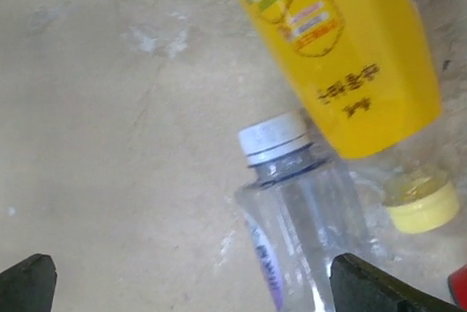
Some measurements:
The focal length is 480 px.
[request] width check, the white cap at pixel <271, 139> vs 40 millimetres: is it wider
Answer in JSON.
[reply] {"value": false}
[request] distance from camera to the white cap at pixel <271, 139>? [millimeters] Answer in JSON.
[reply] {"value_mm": 220}
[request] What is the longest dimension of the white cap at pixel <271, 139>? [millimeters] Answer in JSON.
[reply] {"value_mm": 31}
